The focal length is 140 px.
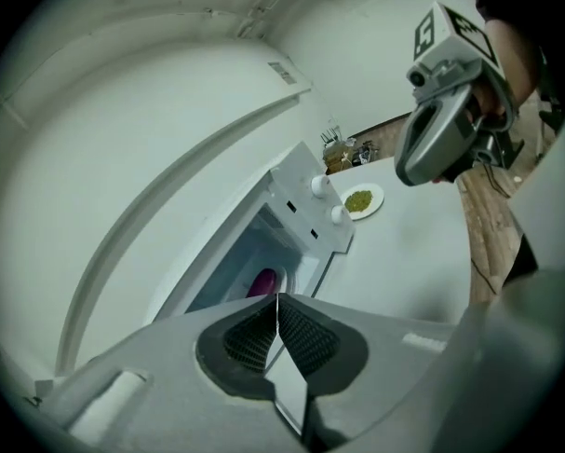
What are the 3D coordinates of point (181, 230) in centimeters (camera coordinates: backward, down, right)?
(-101.1, 3.6, -83.6)

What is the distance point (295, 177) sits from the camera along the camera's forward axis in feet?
0.71

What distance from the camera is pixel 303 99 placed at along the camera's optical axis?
210.8 centimetres

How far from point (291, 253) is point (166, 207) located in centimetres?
115.3

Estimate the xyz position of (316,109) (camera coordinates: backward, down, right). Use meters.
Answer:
(-2.341, -2.380, 0.715)

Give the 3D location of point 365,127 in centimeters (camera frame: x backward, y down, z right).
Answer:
(-239.3, -211.1, 178.0)

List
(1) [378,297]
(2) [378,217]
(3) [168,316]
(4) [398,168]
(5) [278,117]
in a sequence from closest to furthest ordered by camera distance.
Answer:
(4) [398,168], (3) [168,316], (1) [378,297], (2) [378,217], (5) [278,117]

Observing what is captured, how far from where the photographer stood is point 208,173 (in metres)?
1.17

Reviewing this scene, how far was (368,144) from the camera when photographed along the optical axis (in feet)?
6.42

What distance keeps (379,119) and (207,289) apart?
366.8 cm

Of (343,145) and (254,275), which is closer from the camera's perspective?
(254,275)

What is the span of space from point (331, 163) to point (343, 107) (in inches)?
56.47

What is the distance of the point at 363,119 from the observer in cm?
229.0

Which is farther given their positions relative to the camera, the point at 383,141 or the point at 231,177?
the point at 383,141

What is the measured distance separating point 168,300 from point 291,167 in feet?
0.83

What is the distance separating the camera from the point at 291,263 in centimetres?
34.6

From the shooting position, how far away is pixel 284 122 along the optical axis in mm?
1794

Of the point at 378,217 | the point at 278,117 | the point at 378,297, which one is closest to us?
the point at 378,297

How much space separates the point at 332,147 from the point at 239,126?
164.1cm

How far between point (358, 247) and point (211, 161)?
139.8cm

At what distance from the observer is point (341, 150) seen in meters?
2.17

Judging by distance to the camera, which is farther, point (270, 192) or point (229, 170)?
point (229, 170)

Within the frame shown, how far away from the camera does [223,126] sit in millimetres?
1133
